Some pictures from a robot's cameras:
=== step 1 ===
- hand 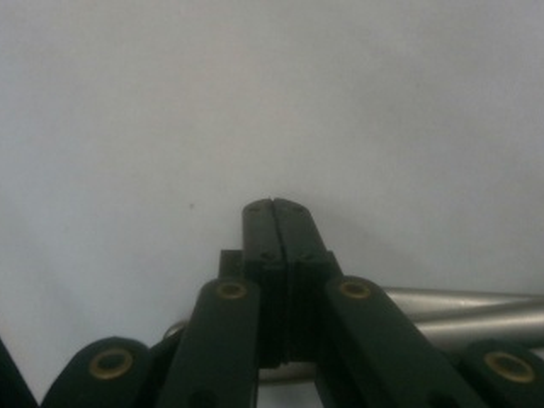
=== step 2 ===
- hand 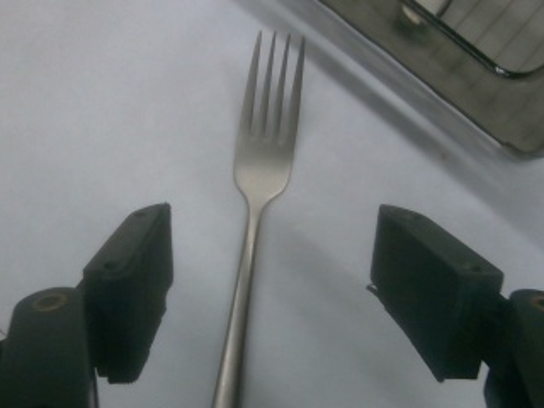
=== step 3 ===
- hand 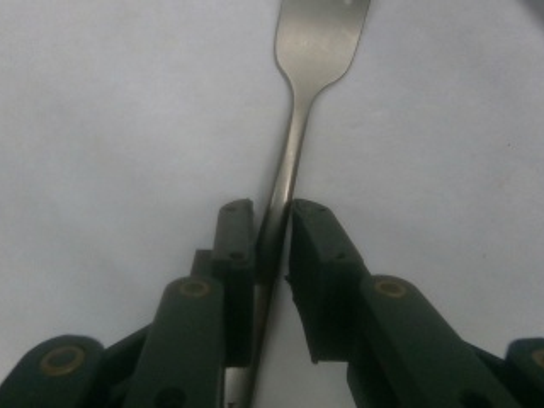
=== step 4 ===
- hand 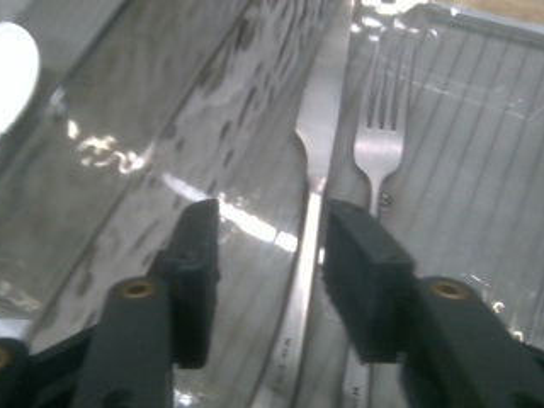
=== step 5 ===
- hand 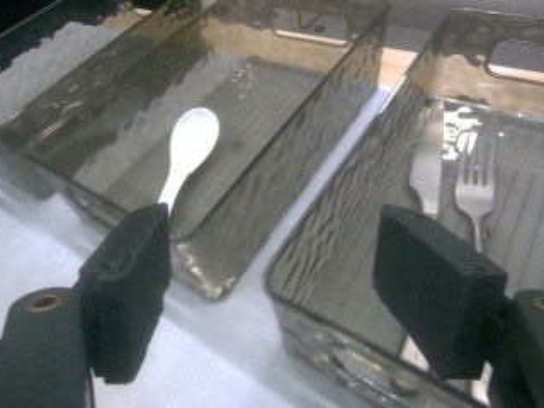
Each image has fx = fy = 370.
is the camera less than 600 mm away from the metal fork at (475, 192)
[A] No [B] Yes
B

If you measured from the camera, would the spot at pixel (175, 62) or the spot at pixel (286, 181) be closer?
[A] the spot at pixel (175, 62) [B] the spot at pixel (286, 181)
B

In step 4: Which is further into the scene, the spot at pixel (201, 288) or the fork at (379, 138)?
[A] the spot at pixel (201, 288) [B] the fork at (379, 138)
B

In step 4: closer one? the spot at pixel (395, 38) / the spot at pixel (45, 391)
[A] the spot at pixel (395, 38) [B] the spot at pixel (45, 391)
B

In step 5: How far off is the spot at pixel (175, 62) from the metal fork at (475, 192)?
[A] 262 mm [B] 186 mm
A

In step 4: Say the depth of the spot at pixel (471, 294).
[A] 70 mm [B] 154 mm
A

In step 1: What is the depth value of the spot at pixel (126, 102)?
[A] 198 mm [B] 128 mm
B

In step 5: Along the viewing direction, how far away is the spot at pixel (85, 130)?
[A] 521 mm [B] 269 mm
B

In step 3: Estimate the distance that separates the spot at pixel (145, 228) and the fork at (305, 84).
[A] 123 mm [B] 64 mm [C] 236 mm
B

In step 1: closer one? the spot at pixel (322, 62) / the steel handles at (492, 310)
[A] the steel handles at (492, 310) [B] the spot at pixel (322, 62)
A

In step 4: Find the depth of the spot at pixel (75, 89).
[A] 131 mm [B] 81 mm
A

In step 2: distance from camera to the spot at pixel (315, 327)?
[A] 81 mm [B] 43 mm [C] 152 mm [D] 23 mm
C

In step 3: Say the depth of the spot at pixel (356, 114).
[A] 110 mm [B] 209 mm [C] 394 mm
A

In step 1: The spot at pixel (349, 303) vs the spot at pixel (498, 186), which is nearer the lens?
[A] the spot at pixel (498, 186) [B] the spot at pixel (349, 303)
B

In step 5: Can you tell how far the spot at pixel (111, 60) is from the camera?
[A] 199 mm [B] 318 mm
B

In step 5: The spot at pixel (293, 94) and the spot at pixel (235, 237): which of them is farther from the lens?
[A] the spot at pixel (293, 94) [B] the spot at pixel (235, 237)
A

